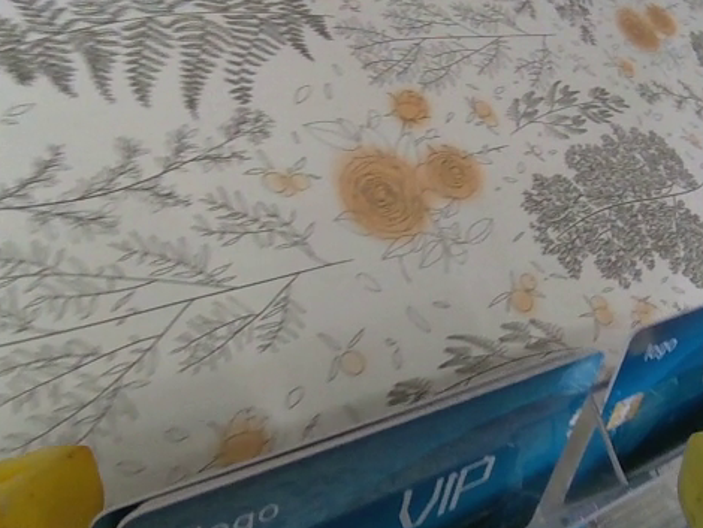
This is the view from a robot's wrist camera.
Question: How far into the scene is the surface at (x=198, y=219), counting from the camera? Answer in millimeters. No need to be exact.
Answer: 215

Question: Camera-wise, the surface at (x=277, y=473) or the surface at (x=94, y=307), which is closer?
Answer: surface at (x=277, y=473)

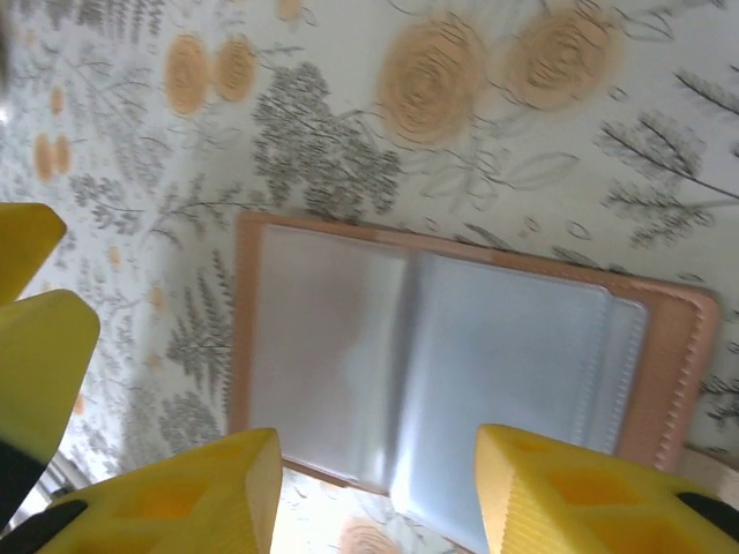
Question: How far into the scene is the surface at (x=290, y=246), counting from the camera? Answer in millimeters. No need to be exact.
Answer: 199

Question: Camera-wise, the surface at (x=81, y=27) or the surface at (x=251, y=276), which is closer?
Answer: surface at (x=251, y=276)

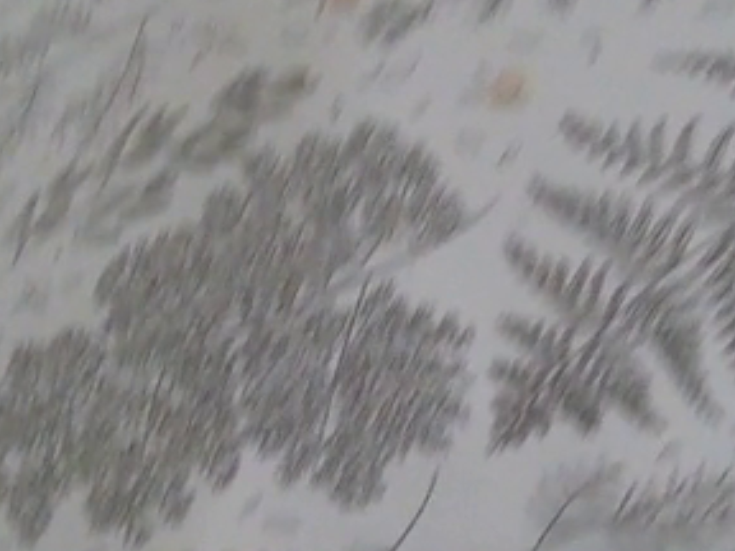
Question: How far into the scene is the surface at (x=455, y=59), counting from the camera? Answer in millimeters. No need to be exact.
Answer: 283

